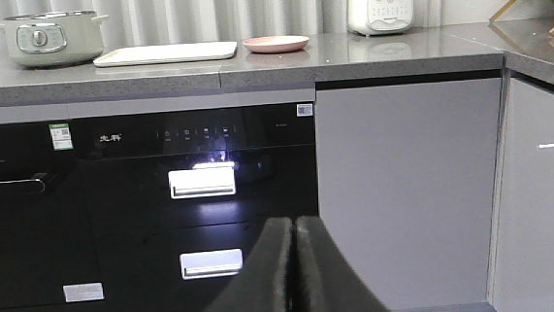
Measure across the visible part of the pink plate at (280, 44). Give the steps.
Real size: about 17.7 cm
Edges: (244, 44), (305, 44)
Apparent size = 305 - 244 = 61 px
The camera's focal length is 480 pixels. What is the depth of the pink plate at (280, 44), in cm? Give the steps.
Distance from the camera = focal length * real size / apparent size = 480 * 17.7 / 61 = 139.3 cm
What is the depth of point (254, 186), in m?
1.252
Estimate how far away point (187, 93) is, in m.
1.162
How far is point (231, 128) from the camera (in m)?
1.199
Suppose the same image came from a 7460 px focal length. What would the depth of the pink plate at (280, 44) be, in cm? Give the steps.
Distance from the camera = focal length * real size / apparent size = 7460 * 17.7 / 61 = 2164.6 cm
